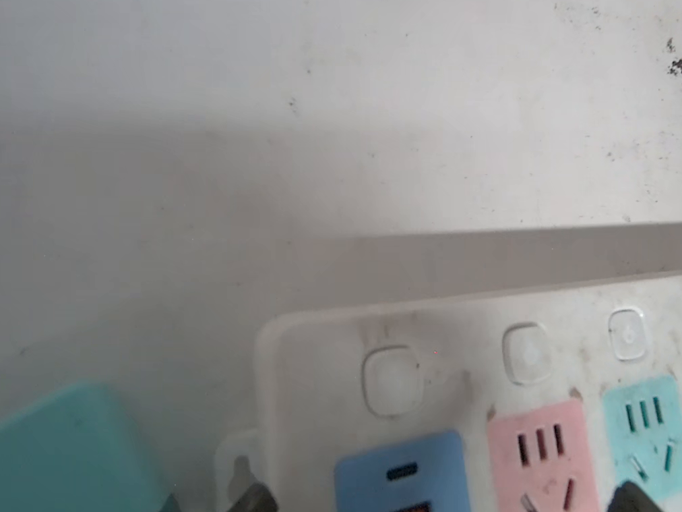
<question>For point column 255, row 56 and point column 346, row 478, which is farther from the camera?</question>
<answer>Point column 255, row 56</answer>
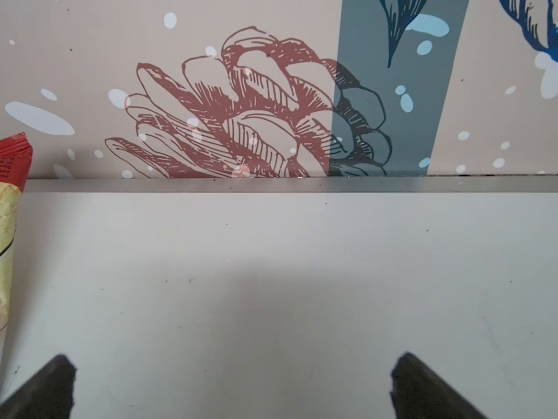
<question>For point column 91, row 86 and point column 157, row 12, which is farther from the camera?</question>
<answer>Point column 91, row 86</answer>
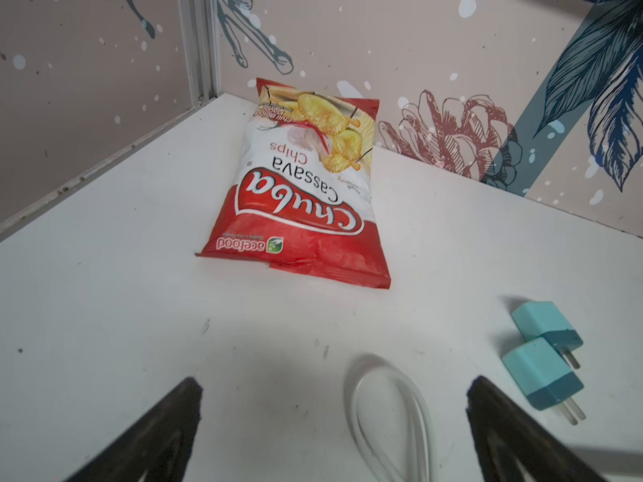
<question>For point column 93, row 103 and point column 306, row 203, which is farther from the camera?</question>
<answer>Point column 93, row 103</answer>
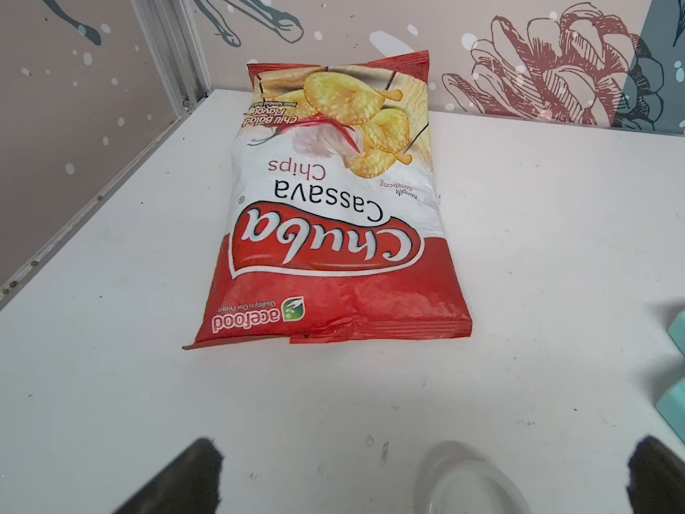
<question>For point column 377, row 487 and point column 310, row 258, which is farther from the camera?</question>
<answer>Point column 310, row 258</answer>
